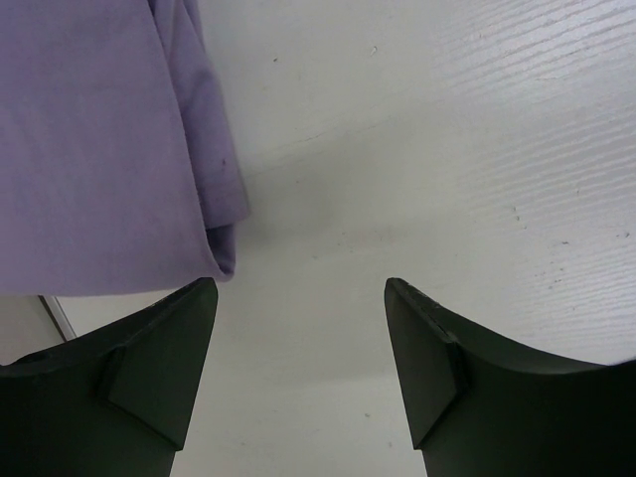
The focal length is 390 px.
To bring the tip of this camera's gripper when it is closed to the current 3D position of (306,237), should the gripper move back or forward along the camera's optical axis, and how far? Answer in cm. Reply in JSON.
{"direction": "forward", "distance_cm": 6.0}

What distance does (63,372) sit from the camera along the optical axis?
2.43 inches

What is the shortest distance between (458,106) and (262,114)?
93 millimetres

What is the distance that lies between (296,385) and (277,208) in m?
0.11

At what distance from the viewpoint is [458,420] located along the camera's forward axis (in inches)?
2.96

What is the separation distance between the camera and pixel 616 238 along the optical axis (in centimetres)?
17.0

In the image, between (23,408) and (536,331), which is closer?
(23,408)

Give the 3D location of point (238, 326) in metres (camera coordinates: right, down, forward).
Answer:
(-0.045, 0.051, 0.241)

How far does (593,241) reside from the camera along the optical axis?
0.567 feet

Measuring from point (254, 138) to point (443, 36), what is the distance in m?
0.10

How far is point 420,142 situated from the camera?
0.18 m

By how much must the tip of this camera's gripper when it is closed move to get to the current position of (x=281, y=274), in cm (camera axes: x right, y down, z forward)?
(-1.2, 0.1, 7.1)

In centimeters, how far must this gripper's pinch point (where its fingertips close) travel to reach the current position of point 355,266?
6.5

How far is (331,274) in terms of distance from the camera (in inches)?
8.37

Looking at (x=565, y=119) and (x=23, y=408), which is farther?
(x=565, y=119)

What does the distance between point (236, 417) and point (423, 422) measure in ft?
0.66

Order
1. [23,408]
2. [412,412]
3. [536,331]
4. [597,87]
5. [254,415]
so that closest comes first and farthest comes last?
[23,408] < [412,412] < [597,87] < [536,331] < [254,415]

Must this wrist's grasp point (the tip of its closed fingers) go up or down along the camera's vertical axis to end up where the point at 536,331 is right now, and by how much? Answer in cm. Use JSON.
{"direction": "down", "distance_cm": 2.7}

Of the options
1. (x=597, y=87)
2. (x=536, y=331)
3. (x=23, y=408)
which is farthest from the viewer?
(x=536, y=331)

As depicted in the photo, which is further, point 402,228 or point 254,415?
point 254,415

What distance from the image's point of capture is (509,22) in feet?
0.51

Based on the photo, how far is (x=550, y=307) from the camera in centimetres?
18.7

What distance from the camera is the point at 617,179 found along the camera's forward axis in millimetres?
163

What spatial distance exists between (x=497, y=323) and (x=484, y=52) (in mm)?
128

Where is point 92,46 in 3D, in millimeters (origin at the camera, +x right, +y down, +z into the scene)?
(-98, -89, 172)

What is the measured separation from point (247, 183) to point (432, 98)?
101 millimetres

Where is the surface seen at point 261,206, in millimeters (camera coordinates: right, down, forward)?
(-26, -21, 211)
